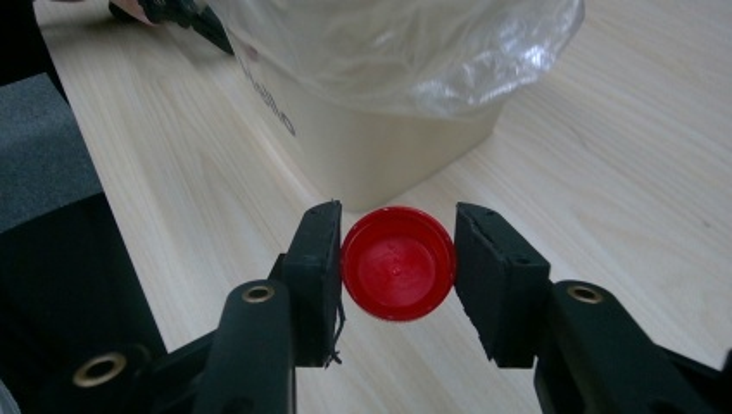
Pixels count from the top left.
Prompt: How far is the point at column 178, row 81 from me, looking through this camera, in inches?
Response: Maybe 12.1 in.

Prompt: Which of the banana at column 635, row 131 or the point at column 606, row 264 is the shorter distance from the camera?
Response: No banana in view, so I can't say.

